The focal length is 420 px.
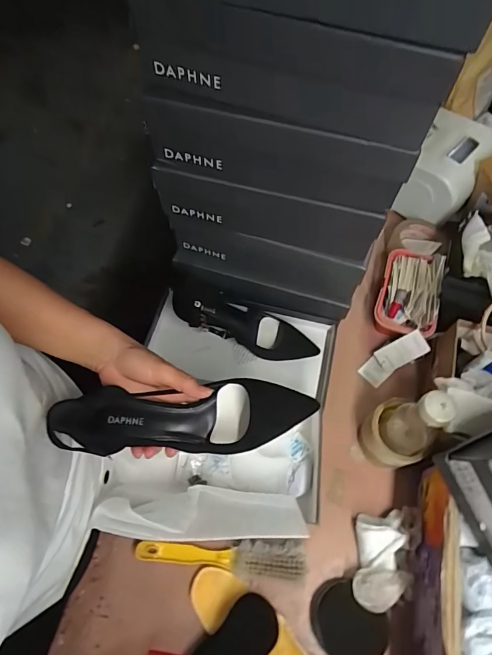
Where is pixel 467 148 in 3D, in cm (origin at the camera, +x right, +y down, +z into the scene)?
(40.4, -32.7, 76.5)

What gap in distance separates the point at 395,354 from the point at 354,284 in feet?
0.509

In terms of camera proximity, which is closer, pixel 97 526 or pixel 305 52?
pixel 305 52

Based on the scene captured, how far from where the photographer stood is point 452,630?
0.436m

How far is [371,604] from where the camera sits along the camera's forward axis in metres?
0.527

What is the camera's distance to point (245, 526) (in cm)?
48.5

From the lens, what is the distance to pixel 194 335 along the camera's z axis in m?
0.720

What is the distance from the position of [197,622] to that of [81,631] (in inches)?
5.96

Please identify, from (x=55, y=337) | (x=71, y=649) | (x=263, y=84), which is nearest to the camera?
(x=263, y=84)

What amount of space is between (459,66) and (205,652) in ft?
2.284

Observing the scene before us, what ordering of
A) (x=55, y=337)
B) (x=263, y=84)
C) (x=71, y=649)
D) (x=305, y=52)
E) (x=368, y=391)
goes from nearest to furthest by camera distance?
(x=305, y=52)
(x=263, y=84)
(x=55, y=337)
(x=71, y=649)
(x=368, y=391)

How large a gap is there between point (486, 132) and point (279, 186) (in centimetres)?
52.9

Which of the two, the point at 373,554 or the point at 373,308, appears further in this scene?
the point at 373,308

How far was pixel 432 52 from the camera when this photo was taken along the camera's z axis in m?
0.336

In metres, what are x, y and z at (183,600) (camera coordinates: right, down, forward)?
(-0.082, 0.361, 0.553)

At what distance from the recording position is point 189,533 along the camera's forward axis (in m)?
0.472

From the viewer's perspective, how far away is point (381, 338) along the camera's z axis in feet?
2.394

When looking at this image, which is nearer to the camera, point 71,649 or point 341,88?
point 341,88

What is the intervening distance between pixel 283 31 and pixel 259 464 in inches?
20.15

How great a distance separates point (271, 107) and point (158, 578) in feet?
1.958

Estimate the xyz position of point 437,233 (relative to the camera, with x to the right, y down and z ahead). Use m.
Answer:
(0.367, -0.179, 0.802)

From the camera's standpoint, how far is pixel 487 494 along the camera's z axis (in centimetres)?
42.1

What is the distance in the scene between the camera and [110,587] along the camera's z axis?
1.839 feet
